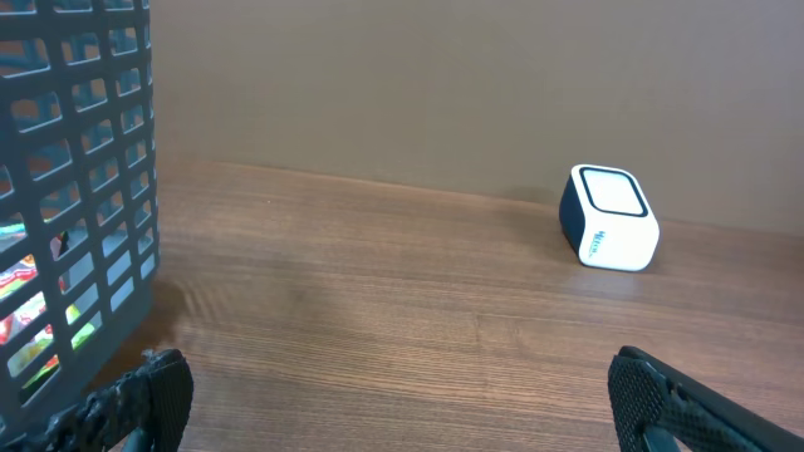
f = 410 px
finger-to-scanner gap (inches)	17.5
